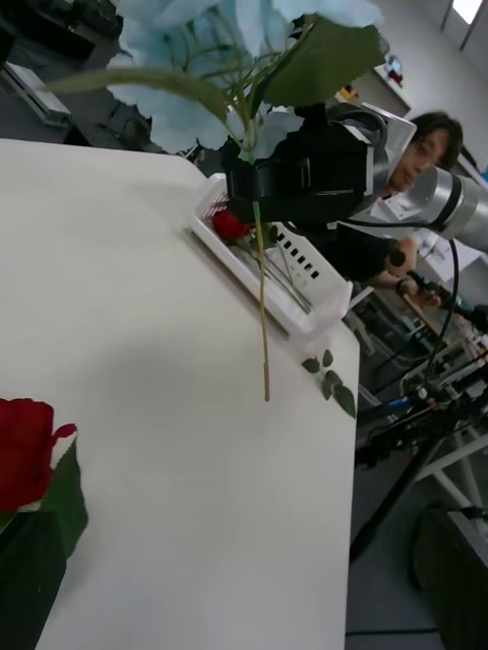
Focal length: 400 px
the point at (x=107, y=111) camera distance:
317 cm
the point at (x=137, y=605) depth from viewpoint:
29 cm
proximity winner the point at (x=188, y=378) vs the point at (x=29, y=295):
the point at (x=29, y=295)
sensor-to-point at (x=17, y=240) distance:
45 cm
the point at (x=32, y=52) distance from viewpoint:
272 cm
